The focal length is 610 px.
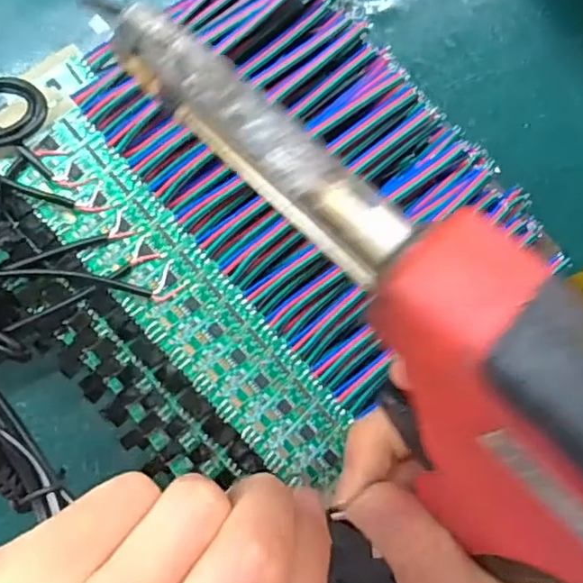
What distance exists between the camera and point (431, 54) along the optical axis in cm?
25.7

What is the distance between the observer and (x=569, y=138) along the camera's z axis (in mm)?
265

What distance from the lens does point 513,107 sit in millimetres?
261

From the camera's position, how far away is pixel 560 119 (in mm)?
264

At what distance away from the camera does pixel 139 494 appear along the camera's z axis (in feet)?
0.497

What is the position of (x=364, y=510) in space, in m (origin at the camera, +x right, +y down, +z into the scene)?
(0.021, 0.059, 0.179)

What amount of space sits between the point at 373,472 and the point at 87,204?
125 mm

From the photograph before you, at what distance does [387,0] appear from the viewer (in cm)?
25.3

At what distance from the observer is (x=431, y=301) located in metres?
0.111

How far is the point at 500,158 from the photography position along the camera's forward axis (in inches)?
10.36

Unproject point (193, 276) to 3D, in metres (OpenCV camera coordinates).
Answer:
(-0.034, -0.007, 0.217)

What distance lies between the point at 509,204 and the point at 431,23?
0.091 meters

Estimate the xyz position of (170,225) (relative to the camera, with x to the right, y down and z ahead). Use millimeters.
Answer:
(-42, -24, 215)

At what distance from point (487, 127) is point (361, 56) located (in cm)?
7.4

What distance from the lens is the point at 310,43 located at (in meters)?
0.218

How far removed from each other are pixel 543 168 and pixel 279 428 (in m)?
0.161
